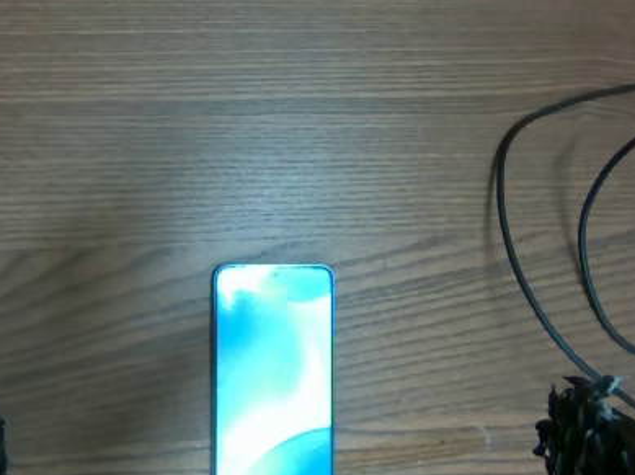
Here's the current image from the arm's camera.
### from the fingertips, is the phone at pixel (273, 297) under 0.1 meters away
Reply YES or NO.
NO

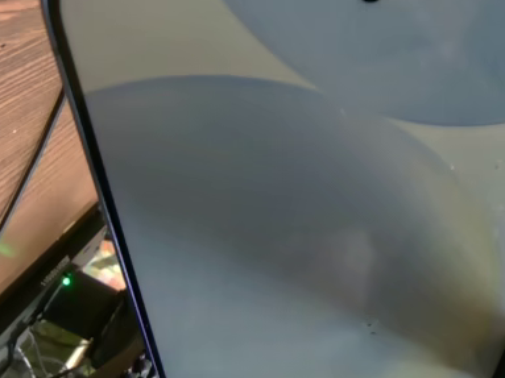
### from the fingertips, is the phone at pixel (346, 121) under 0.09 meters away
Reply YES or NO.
YES

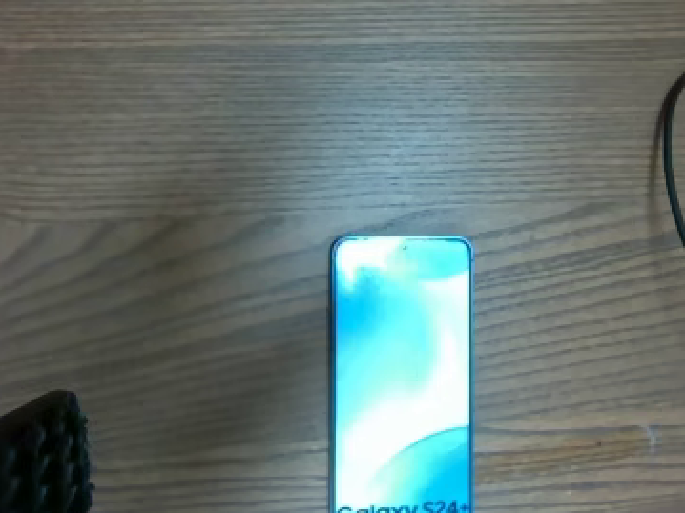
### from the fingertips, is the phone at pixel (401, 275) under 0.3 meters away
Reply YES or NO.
YES

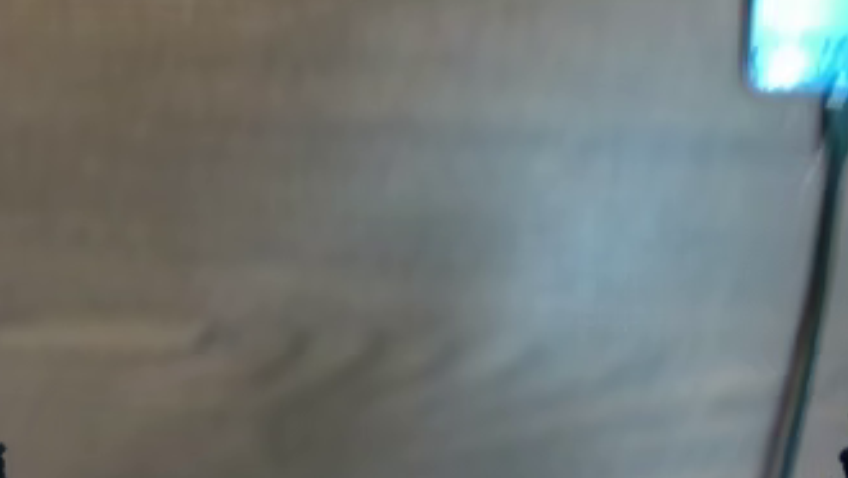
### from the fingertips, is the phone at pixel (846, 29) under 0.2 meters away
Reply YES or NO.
NO

